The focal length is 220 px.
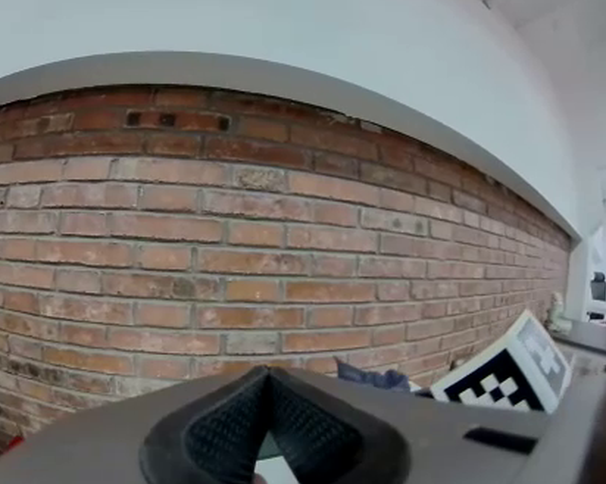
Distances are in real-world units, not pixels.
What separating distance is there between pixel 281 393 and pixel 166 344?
416 millimetres

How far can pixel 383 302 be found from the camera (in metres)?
0.56

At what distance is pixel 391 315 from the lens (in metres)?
0.57

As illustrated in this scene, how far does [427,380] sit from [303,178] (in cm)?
73.6

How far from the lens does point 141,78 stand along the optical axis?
31.7cm

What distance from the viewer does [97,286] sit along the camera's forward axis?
0.33 m

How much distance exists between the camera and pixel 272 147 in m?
0.47

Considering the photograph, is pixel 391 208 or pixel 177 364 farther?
pixel 391 208

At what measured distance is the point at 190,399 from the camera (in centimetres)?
6.5

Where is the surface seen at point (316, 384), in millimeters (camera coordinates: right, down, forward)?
(8, 62, 87)

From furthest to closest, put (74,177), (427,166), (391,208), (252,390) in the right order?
1. (427,166)
2. (391,208)
3. (74,177)
4. (252,390)

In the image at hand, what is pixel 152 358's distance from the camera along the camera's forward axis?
360 millimetres

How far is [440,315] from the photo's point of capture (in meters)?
0.64

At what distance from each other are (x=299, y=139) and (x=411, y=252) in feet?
1.36

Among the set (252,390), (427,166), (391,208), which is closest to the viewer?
(252,390)

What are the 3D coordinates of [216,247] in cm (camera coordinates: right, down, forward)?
(-17.1, 1.1, 42.1)

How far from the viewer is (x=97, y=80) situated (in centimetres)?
27.9

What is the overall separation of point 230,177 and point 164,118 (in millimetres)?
200

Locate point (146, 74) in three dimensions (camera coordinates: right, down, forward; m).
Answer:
(-0.284, -0.332, 0.308)

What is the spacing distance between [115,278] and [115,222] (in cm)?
11.4

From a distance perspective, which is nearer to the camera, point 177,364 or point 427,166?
point 177,364

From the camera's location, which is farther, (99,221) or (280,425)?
(99,221)

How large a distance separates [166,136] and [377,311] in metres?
0.64
